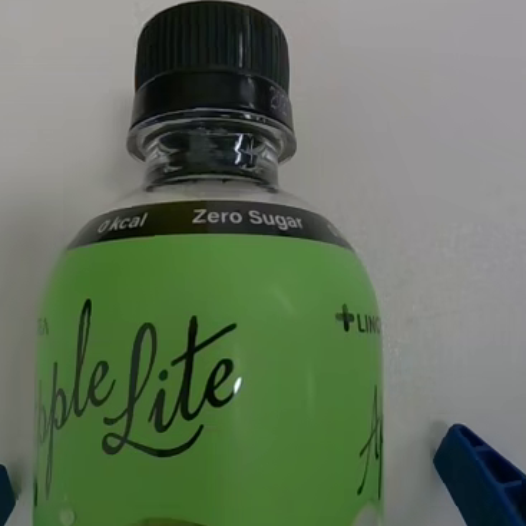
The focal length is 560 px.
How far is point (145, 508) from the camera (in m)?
0.077
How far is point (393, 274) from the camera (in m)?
0.137
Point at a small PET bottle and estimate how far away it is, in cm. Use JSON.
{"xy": [217, 495], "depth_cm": 7.6}
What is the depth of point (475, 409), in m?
0.135
